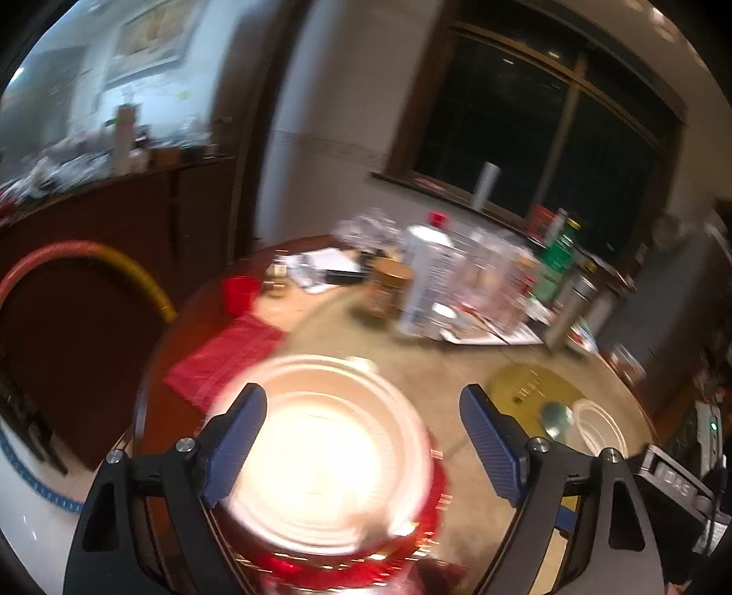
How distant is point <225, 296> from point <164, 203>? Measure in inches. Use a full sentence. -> Point <225, 296> lies at a distance from point <164, 203> of about 32.6 in.
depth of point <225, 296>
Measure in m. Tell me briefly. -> Point <225, 296> sits 0.410 m from the camera.
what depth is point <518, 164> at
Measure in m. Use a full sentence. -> Relative to the camera, point <518, 164> sits at a depth of 1.333 m.
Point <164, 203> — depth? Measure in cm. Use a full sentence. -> In this image, the depth of point <164, 203> is roughly 85.5 cm.
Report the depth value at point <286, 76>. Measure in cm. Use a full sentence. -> Seen from the camera, point <286, 76> lies at a depth of 114.2 cm.
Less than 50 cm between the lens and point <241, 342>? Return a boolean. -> True
